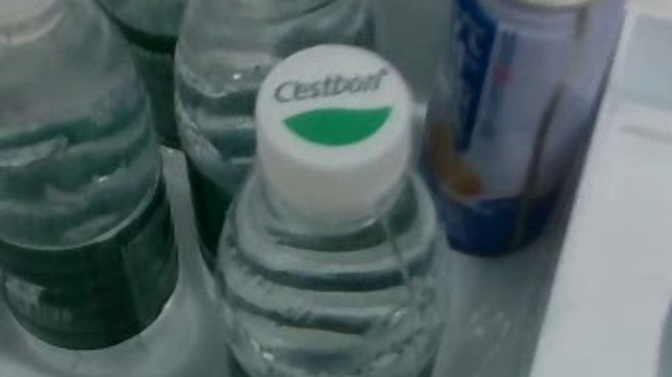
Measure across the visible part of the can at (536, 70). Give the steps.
True size ≈ 4.9 cm
Opposite edges: (446, 57), (604, 81)
Apparent size = √((604 - 446)² + (81 - 57)²) = 160 px
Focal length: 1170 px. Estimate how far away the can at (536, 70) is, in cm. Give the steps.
Depth = focal length × true size / apparent size = 1170 × 4.9 / 160 = 35.8 cm
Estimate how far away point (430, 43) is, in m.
0.429
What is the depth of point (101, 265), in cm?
33.8
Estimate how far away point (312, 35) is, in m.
0.291
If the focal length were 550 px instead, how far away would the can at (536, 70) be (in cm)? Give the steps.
Depth = focal length × true size / apparent size = 550 × 4.9 / 160 = 16.8 cm
